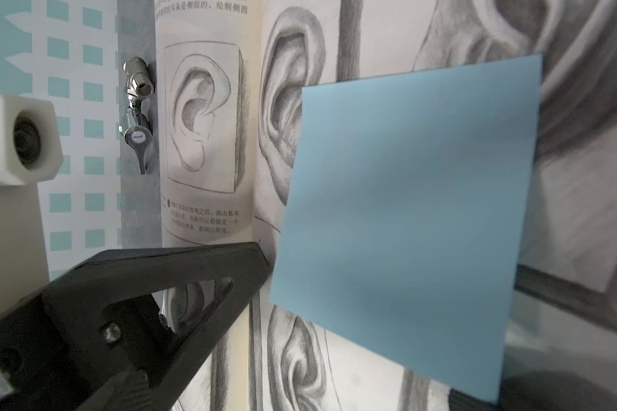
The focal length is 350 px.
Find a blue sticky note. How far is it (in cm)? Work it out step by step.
Location: (402, 231)
Endpoints: (382, 354), (426, 72)
Size in pixels = sqrt((426 - 382)^2 + (354 - 72)^2) = 285 px
True size ≈ 7.9 cm
Depth = focal length * true size / size in pixels = 350 * 7.9 / 285 = 9.7 cm
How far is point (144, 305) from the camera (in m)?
0.161
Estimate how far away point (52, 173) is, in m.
0.148
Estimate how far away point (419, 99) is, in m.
0.102
